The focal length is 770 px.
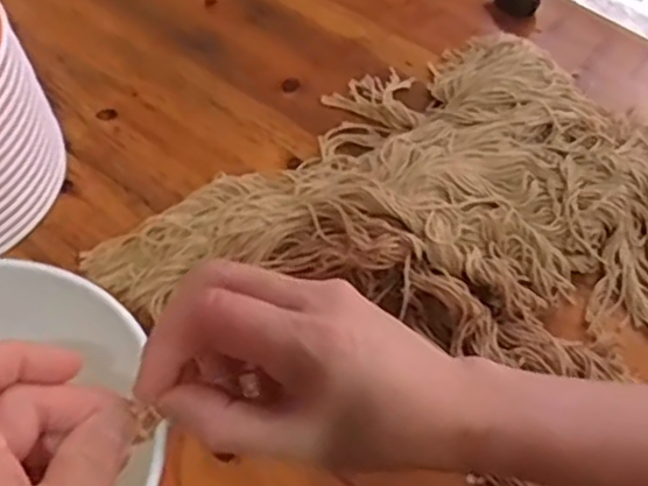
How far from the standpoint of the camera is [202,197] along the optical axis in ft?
1.638

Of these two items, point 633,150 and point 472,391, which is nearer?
point 472,391

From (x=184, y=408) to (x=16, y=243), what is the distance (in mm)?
266

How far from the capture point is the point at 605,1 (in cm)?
169.5

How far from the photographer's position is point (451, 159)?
1.581ft

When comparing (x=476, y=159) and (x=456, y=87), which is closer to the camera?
(x=476, y=159)

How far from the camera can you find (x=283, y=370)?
0.928ft

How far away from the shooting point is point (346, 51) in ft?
1.982

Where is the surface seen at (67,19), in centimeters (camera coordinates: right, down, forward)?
(-19.8, -17.6, 62.6)

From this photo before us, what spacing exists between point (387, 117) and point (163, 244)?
0.180m

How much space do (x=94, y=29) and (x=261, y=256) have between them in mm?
283

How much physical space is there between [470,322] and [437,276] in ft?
0.103

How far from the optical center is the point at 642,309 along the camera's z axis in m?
0.465

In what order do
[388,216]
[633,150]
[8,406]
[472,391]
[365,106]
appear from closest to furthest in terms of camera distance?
1. [8,406]
2. [472,391]
3. [388,216]
4. [633,150]
5. [365,106]

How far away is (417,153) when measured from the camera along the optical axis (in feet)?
1.587

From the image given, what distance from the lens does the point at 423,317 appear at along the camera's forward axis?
434 millimetres

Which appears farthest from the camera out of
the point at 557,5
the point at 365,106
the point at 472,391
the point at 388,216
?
the point at 557,5

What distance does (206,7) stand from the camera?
2.100ft

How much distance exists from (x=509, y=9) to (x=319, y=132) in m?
0.208

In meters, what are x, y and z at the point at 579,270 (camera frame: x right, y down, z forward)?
(0.163, 0.018, 0.476)

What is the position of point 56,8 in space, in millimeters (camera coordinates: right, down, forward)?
(-209, -187, 635)

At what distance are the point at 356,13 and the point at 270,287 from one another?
390mm
